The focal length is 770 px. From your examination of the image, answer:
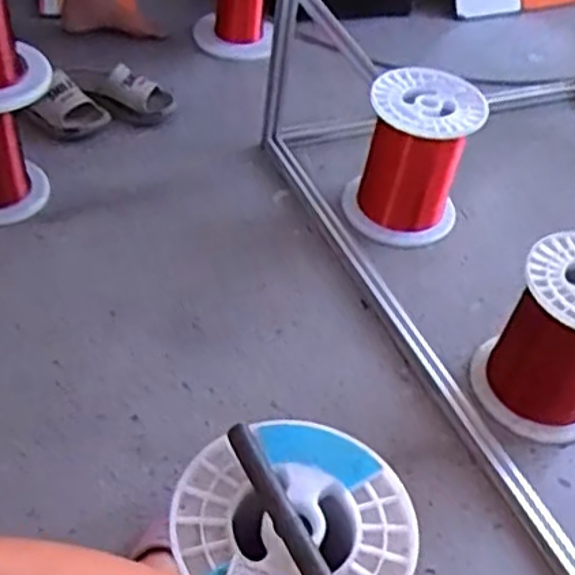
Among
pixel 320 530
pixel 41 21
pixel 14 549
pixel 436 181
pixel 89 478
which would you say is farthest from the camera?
pixel 41 21

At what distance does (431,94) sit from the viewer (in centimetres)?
133.6

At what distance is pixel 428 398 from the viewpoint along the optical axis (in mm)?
1188

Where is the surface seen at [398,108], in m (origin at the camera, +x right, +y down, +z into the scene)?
(0.184, -0.296, 1.336)

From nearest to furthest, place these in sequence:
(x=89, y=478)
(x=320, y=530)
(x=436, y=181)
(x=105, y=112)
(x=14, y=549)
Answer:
1. (x=14, y=549)
2. (x=320, y=530)
3. (x=89, y=478)
4. (x=436, y=181)
5. (x=105, y=112)

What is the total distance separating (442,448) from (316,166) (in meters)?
0.695

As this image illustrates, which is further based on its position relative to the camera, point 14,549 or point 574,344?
point 574,344

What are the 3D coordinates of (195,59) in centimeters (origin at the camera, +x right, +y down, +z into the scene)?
(-21.7, -53.0, 186.6)

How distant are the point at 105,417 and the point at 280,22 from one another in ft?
2.571

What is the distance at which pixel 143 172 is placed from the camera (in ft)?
4.934

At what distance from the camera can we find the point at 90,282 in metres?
1.252

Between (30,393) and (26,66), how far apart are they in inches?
21.06

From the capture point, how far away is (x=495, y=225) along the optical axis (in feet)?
4.838

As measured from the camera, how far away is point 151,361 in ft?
3.808

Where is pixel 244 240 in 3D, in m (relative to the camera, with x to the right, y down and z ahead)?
(-0.077, -0.081, 1.383)

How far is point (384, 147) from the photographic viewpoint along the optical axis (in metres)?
1.376

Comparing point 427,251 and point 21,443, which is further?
point 427,251

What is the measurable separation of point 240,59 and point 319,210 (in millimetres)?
570

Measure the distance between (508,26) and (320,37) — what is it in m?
0.582

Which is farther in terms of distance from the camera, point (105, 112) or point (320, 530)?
point (105, 112)

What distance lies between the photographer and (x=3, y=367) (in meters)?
1.133

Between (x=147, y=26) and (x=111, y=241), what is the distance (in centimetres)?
69.5

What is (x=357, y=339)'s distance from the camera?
1.238m
